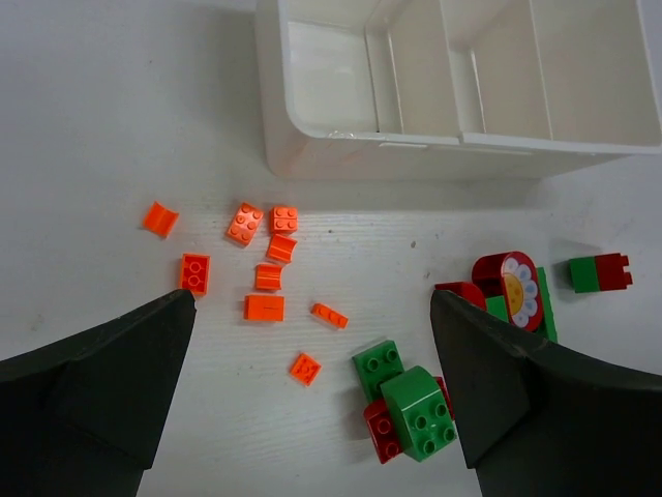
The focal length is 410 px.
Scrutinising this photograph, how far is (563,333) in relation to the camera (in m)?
0.367

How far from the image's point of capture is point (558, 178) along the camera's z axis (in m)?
0.392

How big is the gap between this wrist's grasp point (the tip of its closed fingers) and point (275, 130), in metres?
0.125

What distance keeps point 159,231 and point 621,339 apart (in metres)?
0.431

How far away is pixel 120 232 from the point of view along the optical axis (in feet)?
0.782

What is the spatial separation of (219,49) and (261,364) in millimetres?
215

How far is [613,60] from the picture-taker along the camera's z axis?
32.8 centimetres

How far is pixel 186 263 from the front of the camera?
24.2cm

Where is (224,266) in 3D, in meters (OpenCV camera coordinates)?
(-0.069, 0.008, 0.259)

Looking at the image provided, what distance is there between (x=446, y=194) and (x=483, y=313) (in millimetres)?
235

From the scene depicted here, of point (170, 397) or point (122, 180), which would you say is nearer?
point (170, 397)

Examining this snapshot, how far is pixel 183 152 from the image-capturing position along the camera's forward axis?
25.8 centimetres

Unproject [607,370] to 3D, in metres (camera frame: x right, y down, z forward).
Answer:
(0.052, 0.022, 0.075)

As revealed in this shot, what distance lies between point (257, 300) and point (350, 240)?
85mm

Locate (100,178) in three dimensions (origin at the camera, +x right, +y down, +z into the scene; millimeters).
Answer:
(-138, -45, 238)

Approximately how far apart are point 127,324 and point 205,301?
0.484 feet

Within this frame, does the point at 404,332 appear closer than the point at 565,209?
Yes

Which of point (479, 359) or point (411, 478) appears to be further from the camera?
point (411, 478)

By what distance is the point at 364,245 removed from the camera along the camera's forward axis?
300 mm

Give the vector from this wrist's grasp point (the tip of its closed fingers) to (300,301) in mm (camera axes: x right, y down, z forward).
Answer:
(-16, 16, 126)

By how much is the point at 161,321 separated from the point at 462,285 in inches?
8.76

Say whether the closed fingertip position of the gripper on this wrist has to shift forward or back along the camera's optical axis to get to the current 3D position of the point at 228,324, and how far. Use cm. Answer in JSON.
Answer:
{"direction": "forward", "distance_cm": 10.6}

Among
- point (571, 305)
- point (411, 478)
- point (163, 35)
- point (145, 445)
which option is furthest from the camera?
point (571, 305)

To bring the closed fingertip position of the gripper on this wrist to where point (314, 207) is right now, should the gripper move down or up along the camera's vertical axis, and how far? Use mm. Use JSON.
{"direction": "up", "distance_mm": 49}

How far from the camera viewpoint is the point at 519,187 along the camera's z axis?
36.9 cm

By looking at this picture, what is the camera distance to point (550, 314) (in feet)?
1.057

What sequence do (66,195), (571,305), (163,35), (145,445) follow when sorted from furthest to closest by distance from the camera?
(571,305) > (163,35) > (66,195) > (145,445)
